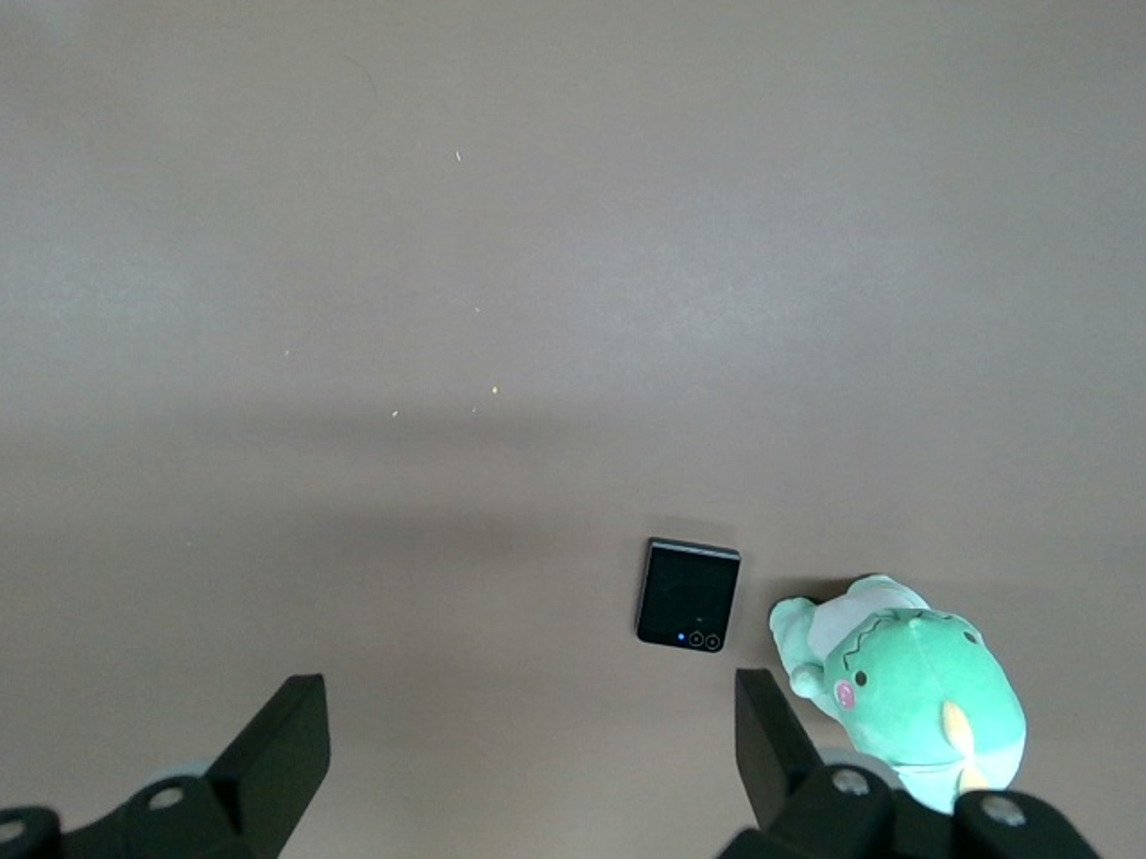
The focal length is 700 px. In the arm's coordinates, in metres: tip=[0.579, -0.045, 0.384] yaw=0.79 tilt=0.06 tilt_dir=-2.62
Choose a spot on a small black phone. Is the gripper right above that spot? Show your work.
Small black phone: pixel (690, 577)
Going straight down, the gripper lands at: (585, 459)
Error right in the image ≈ 0.082 m
Error up in the image ≈ -0.091 m
Image right, in the arm's axes = (cos(yaw), sin(yaw)) = (cos(0.79), sin(0.79)) = (0.704, 0.710)
Image up, in the arm's axes = (-sin(yaw), cos(yaw)) = (-0.710, 0.704)
Move = error right · image right + error up · image up = 0.082 · (0.704, 0.710) + (-0.091) · (-0.710, 0.704) = (0.122, -0.006) m
New position = tip + move = (0.579, -0.045) + (0.122, -0.006) = (0.701, -0.051) m
Distance to move = √(0.122² + (-0.006)²) = 0.122 m
Lined up (within 0.02 m)? 0.122 ≥ 0.02, so no
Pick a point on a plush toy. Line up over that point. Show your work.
Plush toy: pixel (901, 671)
Going straight down, the gripper lands at: (585, 459)
Error right in the image ≈ 0.183 m
Error up in the image ≈ -0.098 m
Image right, in the arm's axes = (cos(yaw), sin(yaw)) = (cos(0.79), sin(0.79)) = (0.704, 0.710)
Image up, in the arm's axes = (-sin(yaw), cos(yaw)) = (-0.710, 0.704)
Move = error right · image right + error up · image up = 0.183 · (0.704, 0.710) + (-0.098) · (-0.710, 0.704) = (0.198, 0.061) m
New position = tip + move = (0.579, -0.045) + (0.198, 0.061) = (0.777, 0.016) m
Distance to move = √(0.198² + 0.061²) = 0.207 m
Lined up already (within 0.02 m)? 0.207 ≥ 0.02, so no
